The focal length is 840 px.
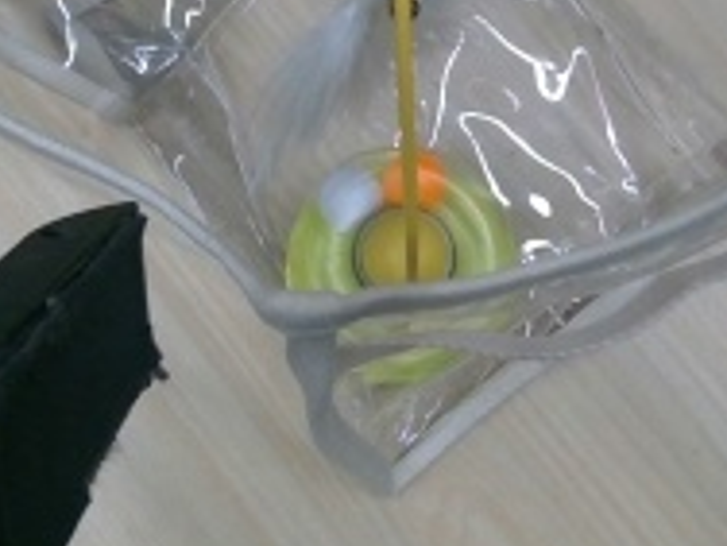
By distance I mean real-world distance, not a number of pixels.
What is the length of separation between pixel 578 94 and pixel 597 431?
0.485 feet

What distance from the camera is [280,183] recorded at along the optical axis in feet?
1.18

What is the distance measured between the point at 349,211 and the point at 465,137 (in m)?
0.06

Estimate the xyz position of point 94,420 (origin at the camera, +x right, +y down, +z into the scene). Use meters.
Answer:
(-0.026, 0.014, 0.085)

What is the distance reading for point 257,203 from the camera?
358 mm

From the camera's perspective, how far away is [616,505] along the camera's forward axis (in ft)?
1.19

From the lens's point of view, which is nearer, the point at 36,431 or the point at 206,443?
the point at 36,431

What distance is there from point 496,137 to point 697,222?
0.688 ft

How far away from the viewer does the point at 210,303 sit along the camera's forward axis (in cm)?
35.5

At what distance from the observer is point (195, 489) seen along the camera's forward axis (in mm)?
352

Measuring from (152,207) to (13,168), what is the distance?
65 mm

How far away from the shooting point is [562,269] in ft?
0.53

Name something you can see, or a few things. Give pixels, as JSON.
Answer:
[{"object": "thin yellow stick", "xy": [404, 63]}, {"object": "bag", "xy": [659, 214]}]

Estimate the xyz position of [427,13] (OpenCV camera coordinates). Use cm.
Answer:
(2.9, -11.6, 36.7)

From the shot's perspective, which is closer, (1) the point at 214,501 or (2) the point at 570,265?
(2) the point at 570,265

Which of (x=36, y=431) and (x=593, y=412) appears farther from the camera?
(x=593, y=412)

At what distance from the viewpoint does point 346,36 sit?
36.3 cm

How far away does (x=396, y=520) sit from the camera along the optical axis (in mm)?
357
